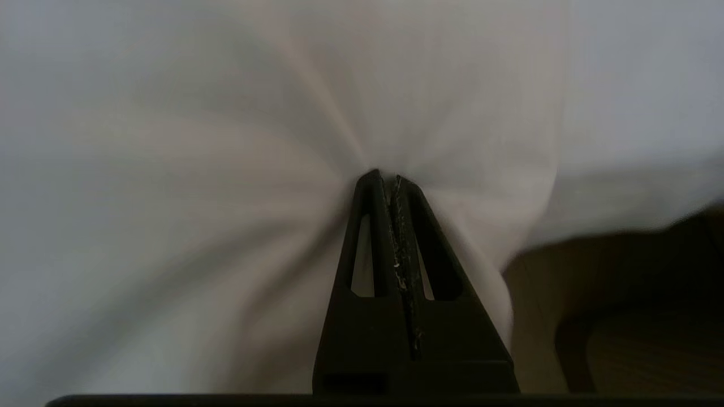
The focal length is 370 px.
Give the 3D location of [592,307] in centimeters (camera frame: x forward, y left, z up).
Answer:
(66.6, -42.0, -18.8)

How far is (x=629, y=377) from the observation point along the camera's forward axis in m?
0.510

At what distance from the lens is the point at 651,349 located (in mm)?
477

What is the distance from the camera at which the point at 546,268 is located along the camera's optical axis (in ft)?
2.223

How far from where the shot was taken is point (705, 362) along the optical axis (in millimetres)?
409

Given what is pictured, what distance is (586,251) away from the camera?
682mm

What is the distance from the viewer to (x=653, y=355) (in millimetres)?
473

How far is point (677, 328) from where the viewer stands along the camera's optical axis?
46.2cm

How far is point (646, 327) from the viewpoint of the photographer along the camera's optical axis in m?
0.502

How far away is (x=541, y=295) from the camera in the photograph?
674mm

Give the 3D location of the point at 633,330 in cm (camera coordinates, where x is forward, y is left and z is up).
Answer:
(51.6, -38.4, -17.9)

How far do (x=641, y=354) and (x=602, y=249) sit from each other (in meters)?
0.238

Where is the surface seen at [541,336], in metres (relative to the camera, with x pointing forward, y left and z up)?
(0.672, -0.328, -0.244)
